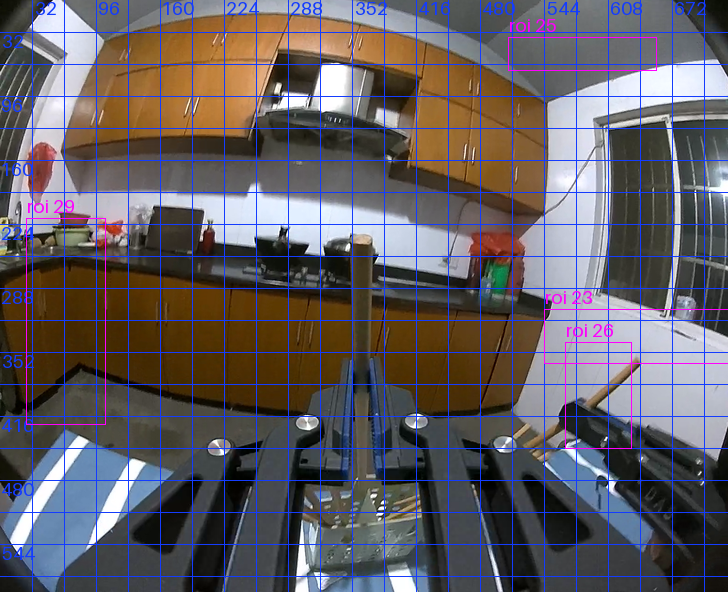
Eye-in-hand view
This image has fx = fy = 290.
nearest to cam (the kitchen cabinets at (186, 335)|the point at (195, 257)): The kitchen cabinets at (186, 335)
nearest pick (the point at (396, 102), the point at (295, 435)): The point at (295, 435)
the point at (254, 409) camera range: 1.45 m
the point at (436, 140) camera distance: 1.50 m
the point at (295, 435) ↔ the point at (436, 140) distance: 1.79 m
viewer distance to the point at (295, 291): 1.32 m
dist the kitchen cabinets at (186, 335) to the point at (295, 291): 0.63 m
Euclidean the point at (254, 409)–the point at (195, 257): 0.97 m
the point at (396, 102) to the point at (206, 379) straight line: 2.20 m
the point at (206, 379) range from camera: 1.32 m
